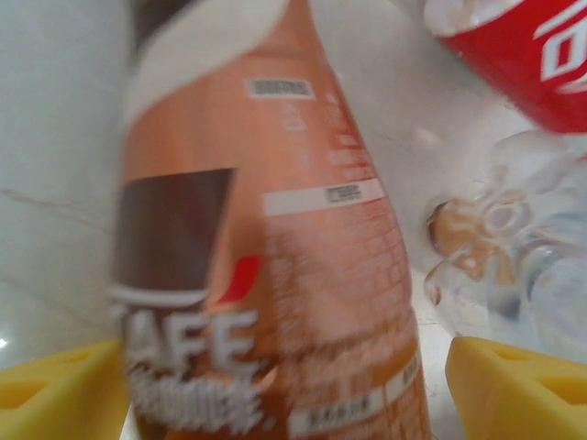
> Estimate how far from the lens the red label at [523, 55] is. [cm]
7.6 centimetres.
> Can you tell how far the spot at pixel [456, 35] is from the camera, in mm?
80 millimetres.
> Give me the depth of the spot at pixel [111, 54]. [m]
0.085 metres.
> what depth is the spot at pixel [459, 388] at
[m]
0.088 metres.
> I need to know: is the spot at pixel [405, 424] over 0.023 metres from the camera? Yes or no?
Yes.
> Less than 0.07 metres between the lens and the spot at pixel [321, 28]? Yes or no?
No.
